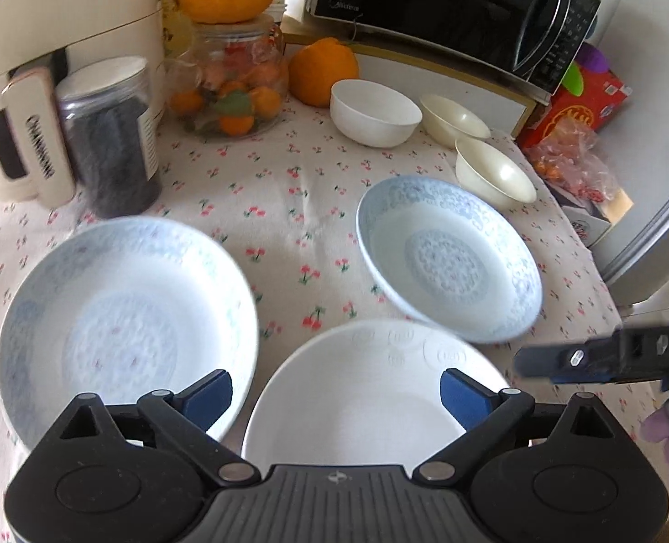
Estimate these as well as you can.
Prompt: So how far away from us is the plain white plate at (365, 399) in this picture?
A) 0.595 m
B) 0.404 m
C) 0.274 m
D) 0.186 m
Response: D) 0.186 m

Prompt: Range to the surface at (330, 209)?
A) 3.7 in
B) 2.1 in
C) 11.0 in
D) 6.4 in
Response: C) 11.0 in

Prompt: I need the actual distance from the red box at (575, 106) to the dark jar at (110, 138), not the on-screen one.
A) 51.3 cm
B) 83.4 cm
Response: B) 83.4 cm

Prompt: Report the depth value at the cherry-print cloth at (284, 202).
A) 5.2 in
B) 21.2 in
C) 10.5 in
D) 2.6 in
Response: C) 10.5 in

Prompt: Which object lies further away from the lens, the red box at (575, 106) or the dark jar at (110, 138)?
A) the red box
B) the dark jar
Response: A) the red box

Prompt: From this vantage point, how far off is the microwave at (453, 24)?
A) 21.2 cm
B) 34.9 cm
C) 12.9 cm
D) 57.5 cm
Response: B) 34.9 cm

